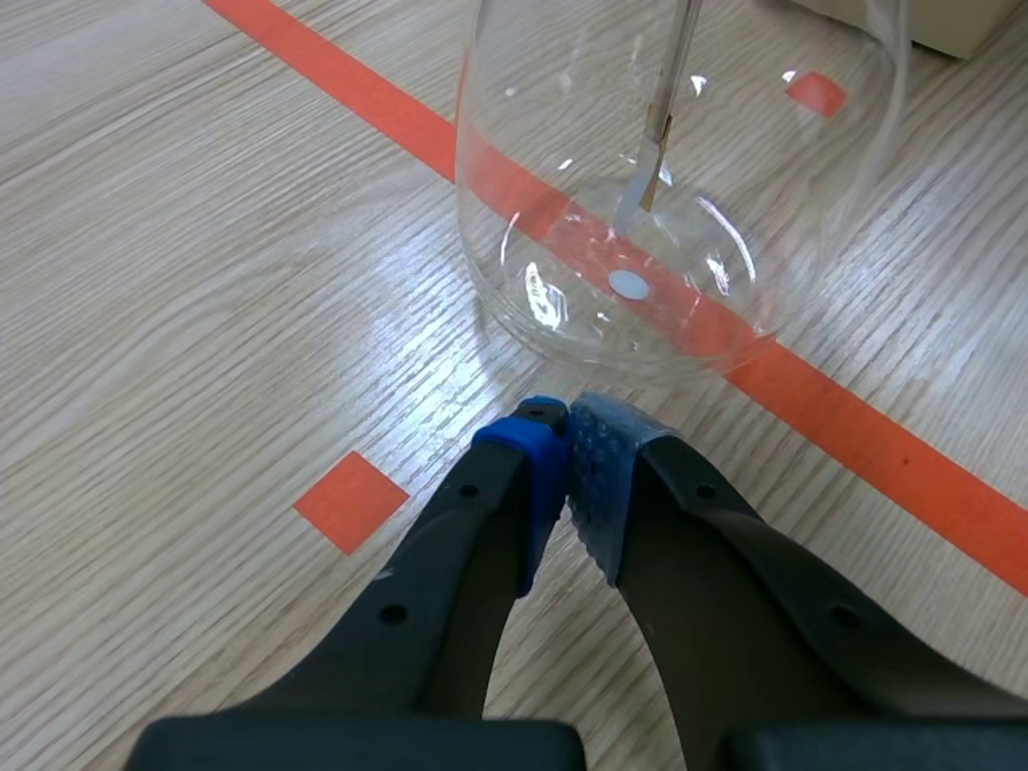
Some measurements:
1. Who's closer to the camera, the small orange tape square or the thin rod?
The thin rod
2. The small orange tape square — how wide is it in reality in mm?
About 19 millimeters
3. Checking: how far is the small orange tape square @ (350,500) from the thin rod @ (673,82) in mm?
About 118 millimeters
